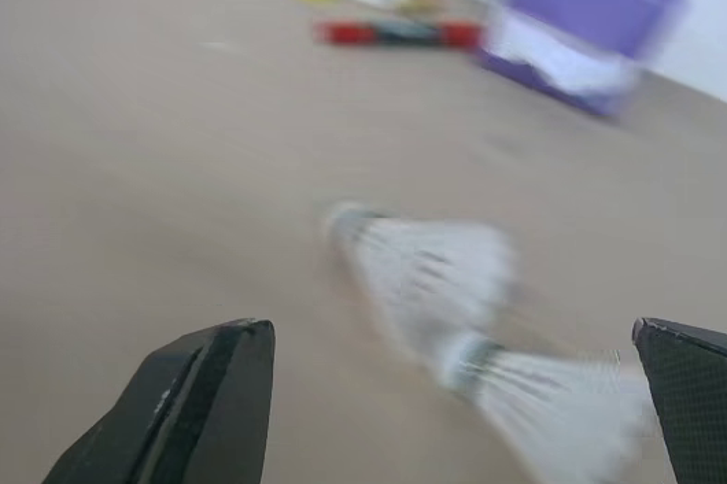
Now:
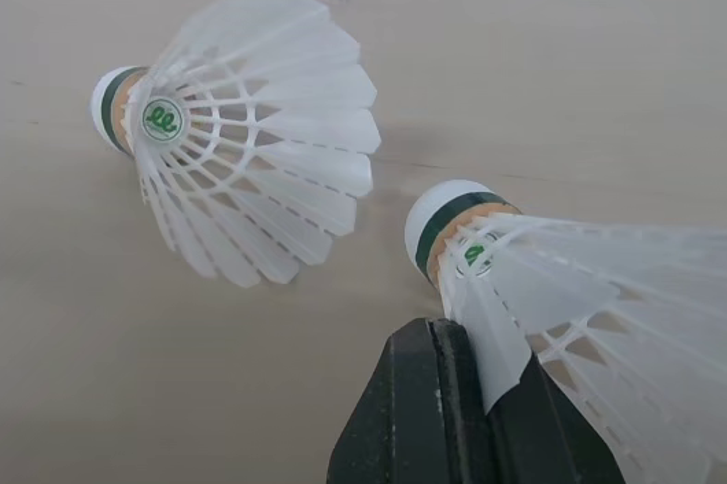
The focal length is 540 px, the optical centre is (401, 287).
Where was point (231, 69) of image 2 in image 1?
[435, 234]
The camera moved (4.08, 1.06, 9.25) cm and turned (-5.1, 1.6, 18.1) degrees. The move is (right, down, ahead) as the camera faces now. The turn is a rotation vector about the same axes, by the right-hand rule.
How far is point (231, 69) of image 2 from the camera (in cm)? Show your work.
Same point in image 1: (435, 234)
Lens distortion: small
With the camera's turn undone = (435, 234) rotated by (5.1, -1.6, -18.1) degrees = (395, 180)
Shift in x = 395 − 231 = 164 px
Pixels from centre = 395 − 401 = -6 px
Depth = (focal length × move right − pixels from centre × move ahead) ÷ shift = (540 × 4.08 − (-6) × 9.25) ÷ 164 = (2203.2 − (-55.5)) ÷ 164 = 2258.7 ÷ 164 = 13.8 cm
